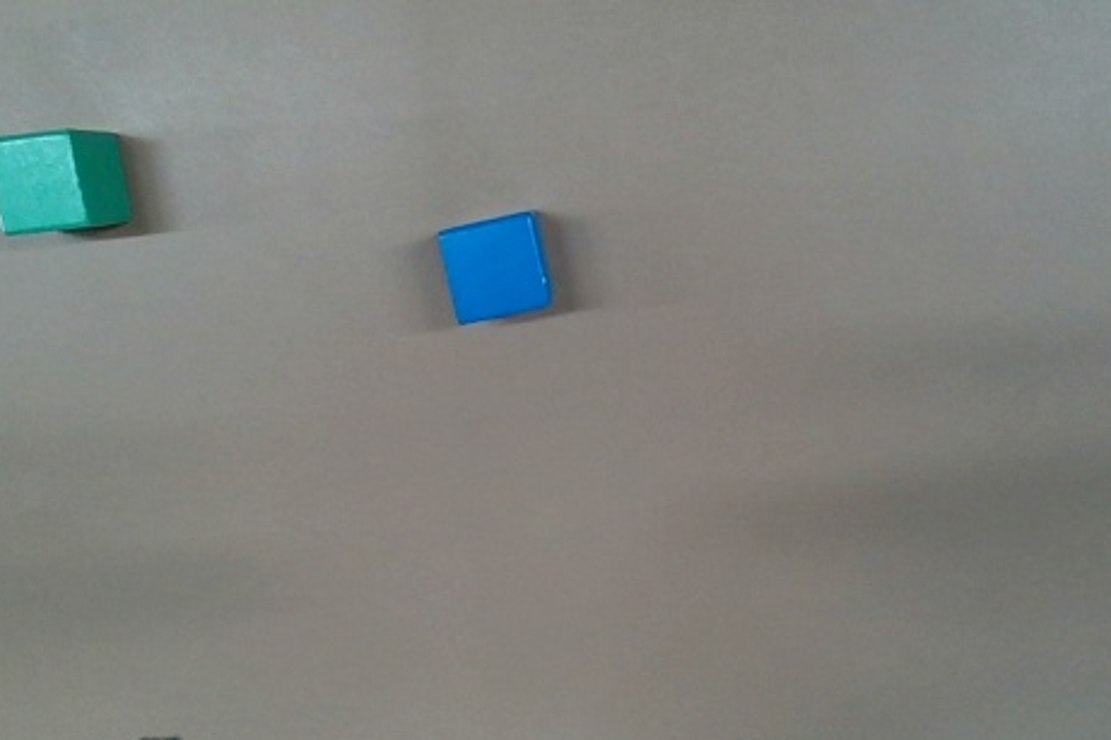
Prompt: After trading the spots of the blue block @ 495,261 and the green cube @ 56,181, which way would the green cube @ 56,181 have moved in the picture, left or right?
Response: right

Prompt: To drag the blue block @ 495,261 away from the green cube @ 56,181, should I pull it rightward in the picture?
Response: yes

